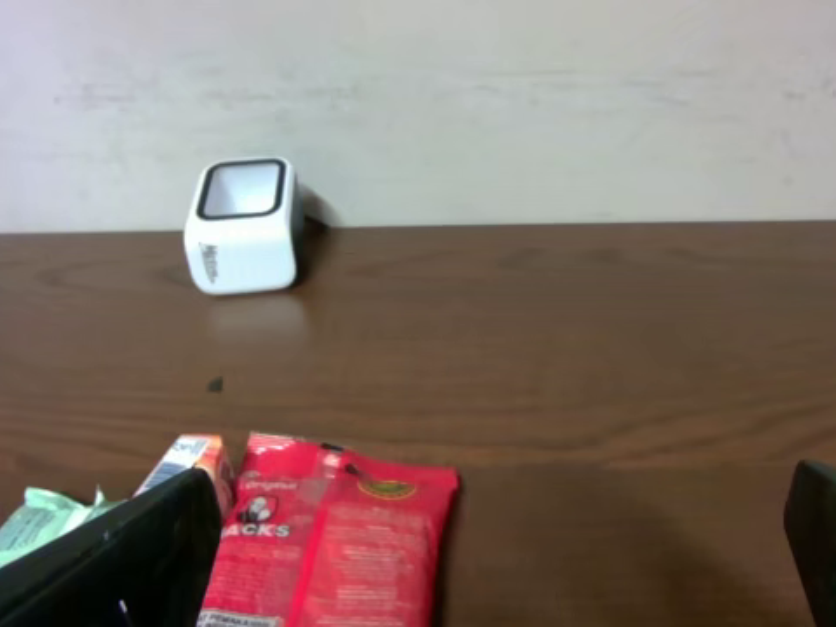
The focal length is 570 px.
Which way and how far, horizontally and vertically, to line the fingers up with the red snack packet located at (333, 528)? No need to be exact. 7 cm to the left, 11 cm down.
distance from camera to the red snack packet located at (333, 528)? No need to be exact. 24 cm.
